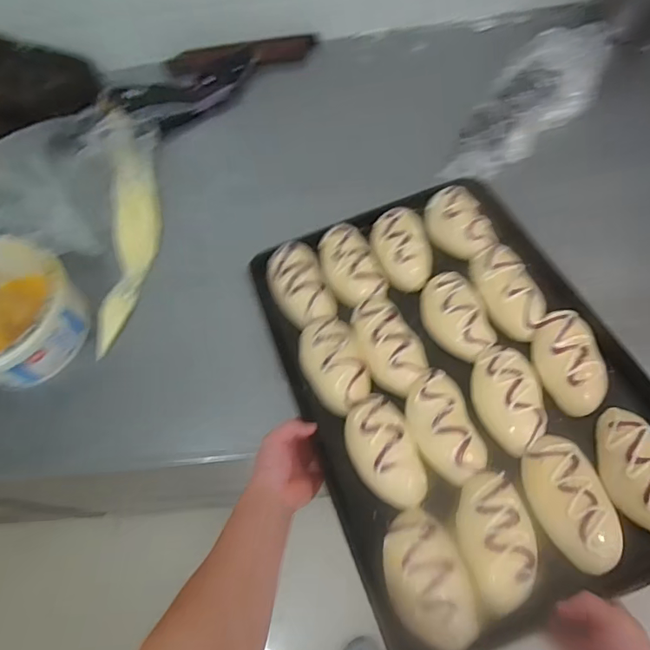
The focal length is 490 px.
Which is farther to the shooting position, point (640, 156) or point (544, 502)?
point (640, 156)

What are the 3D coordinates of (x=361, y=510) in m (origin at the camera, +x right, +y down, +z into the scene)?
(0.042, 0.216, 0.553)

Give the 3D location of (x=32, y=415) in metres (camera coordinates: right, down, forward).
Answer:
(-0.457, 0.143, 0.762)

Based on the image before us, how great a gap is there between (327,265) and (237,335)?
10.16 inches

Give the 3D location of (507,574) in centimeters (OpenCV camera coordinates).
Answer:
(18.2, 25.0, 47.0)

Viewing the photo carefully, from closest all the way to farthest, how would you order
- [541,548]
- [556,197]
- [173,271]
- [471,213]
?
[541,548]
[471,213]
[173,271]
[556,197]

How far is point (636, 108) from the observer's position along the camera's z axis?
94.7 centimetres

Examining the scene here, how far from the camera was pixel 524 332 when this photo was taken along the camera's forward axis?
0.636 meters

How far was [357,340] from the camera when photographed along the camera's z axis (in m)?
0.657

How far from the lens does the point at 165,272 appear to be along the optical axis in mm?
828

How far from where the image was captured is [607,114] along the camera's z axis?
96.8 cm

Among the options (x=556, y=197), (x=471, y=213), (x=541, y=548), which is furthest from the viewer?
(x=556, y=197)

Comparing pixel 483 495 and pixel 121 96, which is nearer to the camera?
pixel 483 495

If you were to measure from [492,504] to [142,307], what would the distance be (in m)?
0.601

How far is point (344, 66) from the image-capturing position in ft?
3.172

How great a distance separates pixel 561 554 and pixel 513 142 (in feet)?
2.058

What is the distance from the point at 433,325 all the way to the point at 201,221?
44.5 cm

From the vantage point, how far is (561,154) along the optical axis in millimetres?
1017

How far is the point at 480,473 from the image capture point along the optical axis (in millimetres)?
545

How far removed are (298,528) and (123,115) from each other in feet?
3.581

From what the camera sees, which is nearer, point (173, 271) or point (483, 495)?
point (483, 495)

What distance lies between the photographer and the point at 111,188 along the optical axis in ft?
2.790

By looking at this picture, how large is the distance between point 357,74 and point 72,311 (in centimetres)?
66.7
